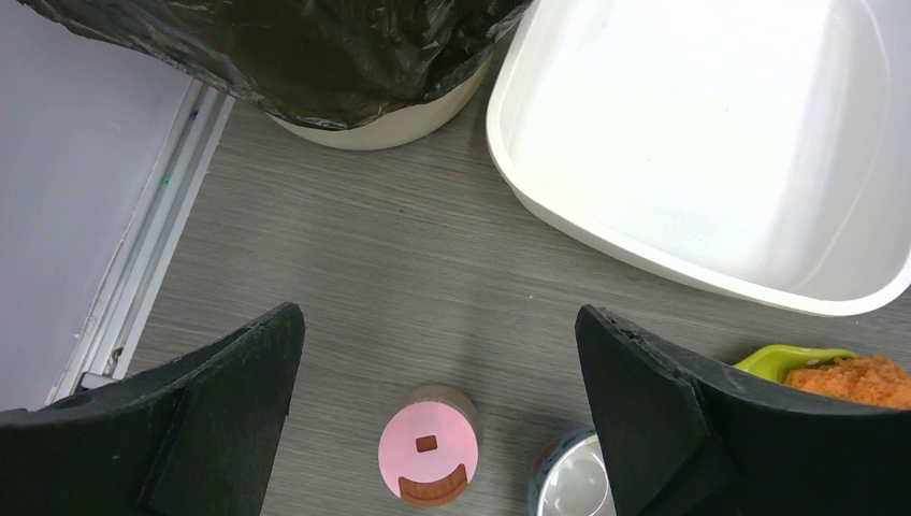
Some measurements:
With columns numbered from the left edge, is the column shift that would bring the white tub near <700, 118> to the centre positive or negative?

negative

If a tool sits on the right side of the orange food scrap near <868, 381> in the camera's view and pushes it sideways, will the orange food scrap near <868, 381> move away from the gripper?

no

